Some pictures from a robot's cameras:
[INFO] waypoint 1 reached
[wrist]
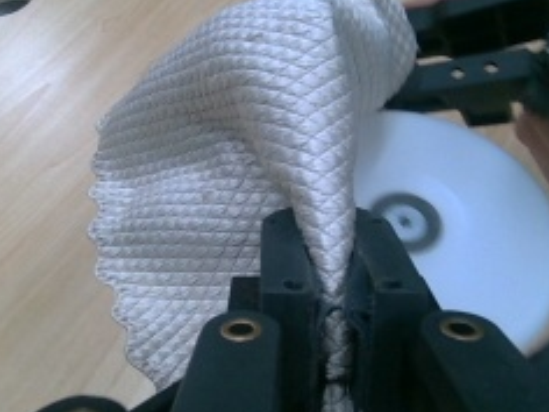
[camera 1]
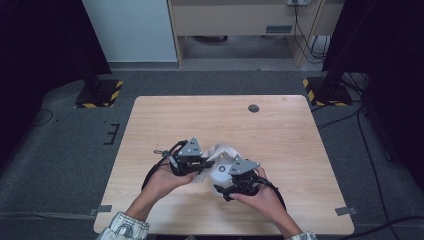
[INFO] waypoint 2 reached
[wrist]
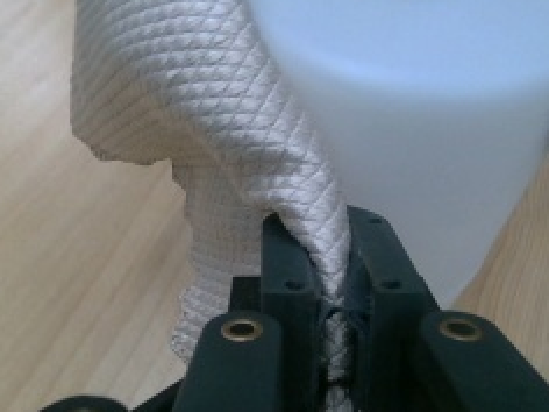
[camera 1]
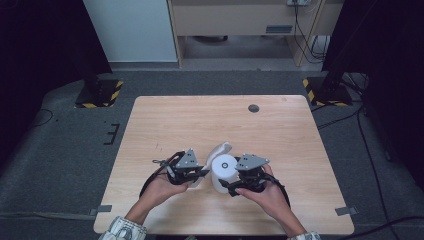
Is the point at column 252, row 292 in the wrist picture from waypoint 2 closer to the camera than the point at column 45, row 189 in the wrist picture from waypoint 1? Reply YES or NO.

YES

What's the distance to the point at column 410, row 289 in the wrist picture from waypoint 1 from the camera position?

76 millimeters

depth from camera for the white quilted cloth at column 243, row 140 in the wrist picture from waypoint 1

108 millimeters

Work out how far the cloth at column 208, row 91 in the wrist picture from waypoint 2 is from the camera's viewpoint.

84 millimeters

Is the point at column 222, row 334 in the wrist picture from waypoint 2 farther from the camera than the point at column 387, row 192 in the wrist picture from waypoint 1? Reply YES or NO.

NO

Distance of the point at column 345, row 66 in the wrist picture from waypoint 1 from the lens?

95 millimeters

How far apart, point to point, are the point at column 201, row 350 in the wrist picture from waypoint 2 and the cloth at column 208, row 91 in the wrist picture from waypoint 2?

42 millimeters

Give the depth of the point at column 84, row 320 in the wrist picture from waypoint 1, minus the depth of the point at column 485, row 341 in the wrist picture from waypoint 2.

175 millimeters

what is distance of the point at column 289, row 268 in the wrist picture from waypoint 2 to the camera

83 millimeters

